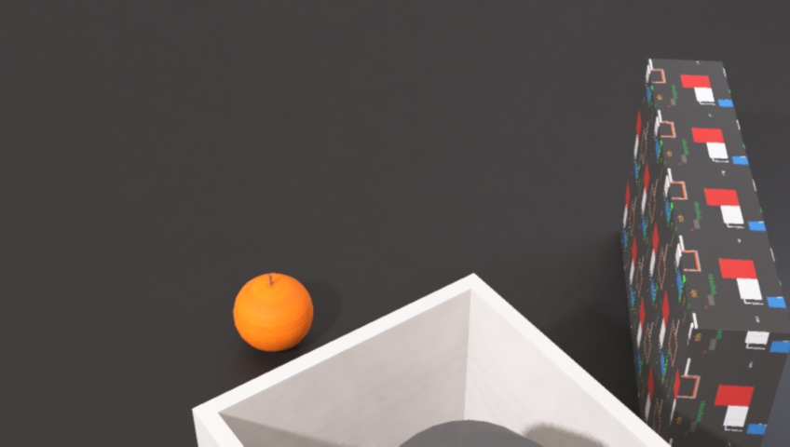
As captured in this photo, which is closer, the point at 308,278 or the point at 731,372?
the point at 731,372

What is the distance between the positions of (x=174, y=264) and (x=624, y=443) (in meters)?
0.49

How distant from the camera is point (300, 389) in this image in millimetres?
685

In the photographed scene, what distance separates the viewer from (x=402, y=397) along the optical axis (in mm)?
751

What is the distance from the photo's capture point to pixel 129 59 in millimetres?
1276

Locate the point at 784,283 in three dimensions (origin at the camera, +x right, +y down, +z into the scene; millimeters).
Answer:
(330, 51, 989)

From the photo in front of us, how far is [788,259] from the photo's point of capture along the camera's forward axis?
1.01 metres

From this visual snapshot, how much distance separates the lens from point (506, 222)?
105.4cm

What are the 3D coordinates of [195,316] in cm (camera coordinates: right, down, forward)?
(-16.4, 7.6, 95.9)

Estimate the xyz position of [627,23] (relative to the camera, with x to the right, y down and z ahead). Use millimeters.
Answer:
(266, -229, 1335)

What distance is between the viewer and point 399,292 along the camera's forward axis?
0.98 m

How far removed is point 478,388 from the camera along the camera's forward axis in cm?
77.4

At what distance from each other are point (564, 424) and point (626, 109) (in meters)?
0.57

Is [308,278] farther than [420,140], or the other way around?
[420,140]

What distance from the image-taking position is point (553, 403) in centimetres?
70.0

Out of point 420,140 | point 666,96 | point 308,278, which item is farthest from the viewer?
point 420,140

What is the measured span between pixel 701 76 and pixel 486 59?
396 millimetres

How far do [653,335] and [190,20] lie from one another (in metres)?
0.73

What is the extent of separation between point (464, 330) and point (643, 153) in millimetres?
262

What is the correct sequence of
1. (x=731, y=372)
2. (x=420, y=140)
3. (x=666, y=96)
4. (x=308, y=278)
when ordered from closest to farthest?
(x=731, y=372) < (x=666, y=96) < (x=308, y=278) < (x=420, y=140)

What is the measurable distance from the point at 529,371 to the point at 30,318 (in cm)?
45.4

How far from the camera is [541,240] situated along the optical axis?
1.03 meters

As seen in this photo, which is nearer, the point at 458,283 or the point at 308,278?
the point at 458,283
